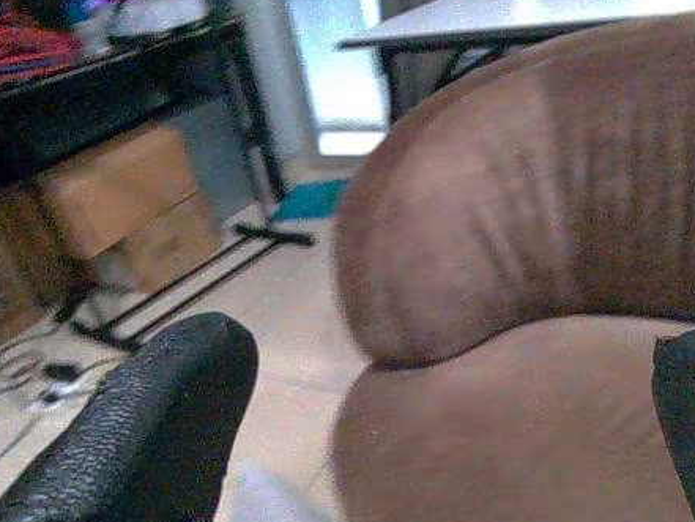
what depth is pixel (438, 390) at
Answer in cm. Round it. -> 75 cm
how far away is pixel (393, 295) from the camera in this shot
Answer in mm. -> 784 mm
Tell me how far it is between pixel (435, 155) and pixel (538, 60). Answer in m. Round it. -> 0.20 m
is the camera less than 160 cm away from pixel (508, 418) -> yes
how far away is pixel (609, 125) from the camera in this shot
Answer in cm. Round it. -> 78 cm
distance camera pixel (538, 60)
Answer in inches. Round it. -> 33 in
